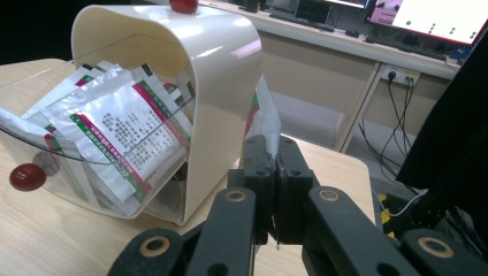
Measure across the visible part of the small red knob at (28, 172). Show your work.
Physical size ≈ 1.6 cm
Opposite edges: (28, 163), (28, 190)
Size in the image = 190 − 163 = 27 px
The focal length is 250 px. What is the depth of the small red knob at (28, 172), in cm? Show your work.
Distance from the camera = focal length × physical size ÷ size in the image = 250 × 1.6 ÷ 27 = 14.8 cm
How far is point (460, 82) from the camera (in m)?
1.014
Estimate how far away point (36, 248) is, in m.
0.232
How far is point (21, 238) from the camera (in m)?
0.238
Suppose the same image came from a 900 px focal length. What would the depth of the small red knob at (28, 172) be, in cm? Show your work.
Distance from the camera = focal length × physical size ÷ size in the image = 900 × 1.6 ÷ 27 = 53.3 cm
